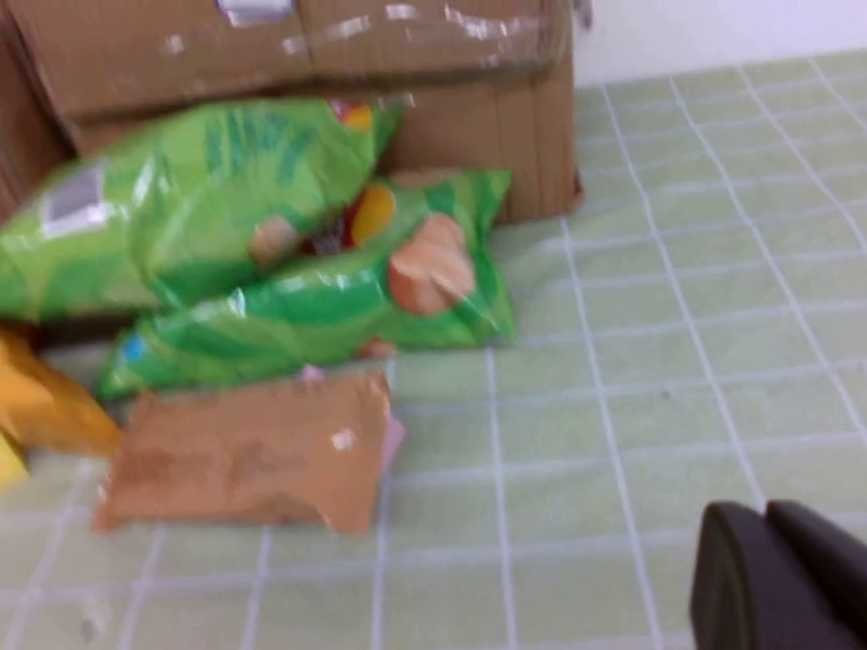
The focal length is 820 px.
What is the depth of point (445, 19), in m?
0.400
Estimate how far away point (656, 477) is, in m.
0.326
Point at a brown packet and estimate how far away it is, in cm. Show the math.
Pixel: (245, 454)
Edge pixels: (241, 521), (242, 388)
Apparent size = √((242 - 241)² + (521 - 388)²) = 133 px
Actual size ≈ 5.4 cm
Depth = focal length × actual size / apparent size = 820 × 5.4 / 133 = 33.3 cm
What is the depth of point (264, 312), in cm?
38.1
